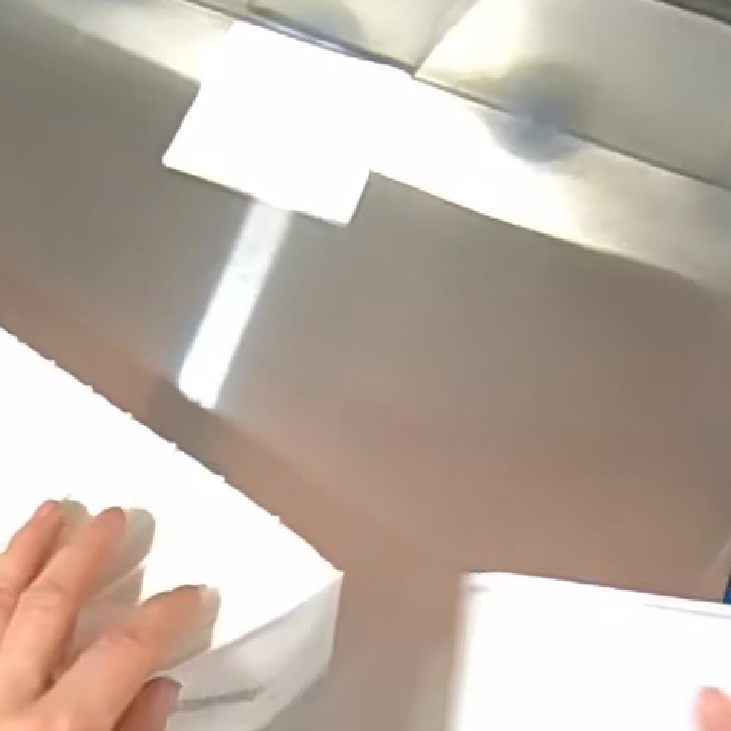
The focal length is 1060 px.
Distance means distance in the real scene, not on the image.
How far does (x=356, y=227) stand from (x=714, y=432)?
221 mm

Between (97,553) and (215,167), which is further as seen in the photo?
(215,167)

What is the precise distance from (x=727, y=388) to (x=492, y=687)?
0.225 metres

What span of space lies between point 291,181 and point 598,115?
0.607 ft

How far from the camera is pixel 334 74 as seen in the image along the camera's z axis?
2.225 feet

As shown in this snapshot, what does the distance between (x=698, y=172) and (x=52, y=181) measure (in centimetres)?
64.8

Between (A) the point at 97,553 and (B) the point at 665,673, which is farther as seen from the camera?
(B) the point at 665,673

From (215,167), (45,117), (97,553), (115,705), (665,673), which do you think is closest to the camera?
(115,705)

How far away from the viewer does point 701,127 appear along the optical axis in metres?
0.645

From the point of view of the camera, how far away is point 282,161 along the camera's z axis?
62.8 cm

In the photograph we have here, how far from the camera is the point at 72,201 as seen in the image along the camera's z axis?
1.058 m

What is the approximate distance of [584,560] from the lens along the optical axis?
55.1cm

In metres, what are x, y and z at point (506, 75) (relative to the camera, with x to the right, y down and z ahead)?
(0.081, -0.169, 0.658)

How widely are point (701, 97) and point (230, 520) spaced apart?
1.301 feet

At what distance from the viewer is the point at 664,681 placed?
1.391 feet

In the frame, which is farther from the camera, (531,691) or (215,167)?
(215,167)

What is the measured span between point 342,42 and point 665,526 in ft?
1.133

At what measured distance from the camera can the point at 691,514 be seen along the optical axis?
1.802ft

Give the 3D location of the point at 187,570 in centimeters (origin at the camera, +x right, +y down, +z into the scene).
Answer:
(-6.5, 7.5, 37.8)

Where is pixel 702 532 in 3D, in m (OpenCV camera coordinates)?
(0.169, 0.085, 0.544)

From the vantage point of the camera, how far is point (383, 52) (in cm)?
66.9

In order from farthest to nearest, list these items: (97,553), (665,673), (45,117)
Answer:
1. (45,117)
2. (665,673)
3. (97,553)

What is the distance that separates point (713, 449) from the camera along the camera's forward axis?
566 mm
